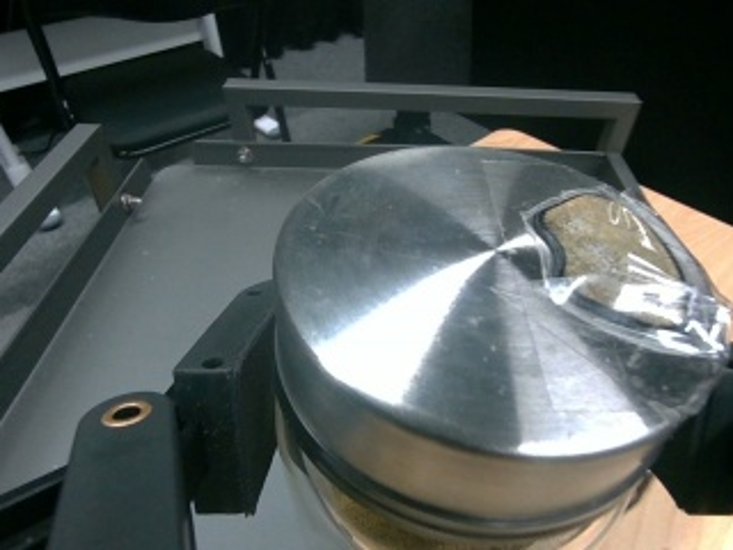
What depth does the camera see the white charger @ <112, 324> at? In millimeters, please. no white charger in this image
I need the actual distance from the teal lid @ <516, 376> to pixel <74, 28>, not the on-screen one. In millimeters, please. not in the image
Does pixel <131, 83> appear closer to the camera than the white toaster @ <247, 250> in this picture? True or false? no white toaster in view
Can you see a metal lid? True or false? true
